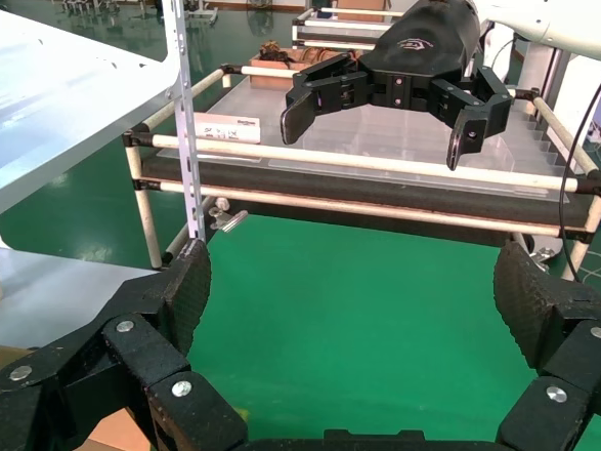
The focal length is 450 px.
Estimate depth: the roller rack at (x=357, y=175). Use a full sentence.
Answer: The image puts the roller rack at (x=357, y=175) at a depth of 0.999 m.
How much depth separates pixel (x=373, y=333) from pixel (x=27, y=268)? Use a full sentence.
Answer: The distance from the camera to pixel (x=27, y=268) exceeds that to pixel (x=373, y=333) by 0.243 m.
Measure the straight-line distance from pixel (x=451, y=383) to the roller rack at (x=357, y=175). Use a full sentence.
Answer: distance from pixel (x=451, y=383) to the roller rack at (x=357, y=175) is roughly 0.557 m
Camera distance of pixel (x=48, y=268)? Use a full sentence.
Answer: The camera depth at pixel (x=48, y=268) is 0.851 m.
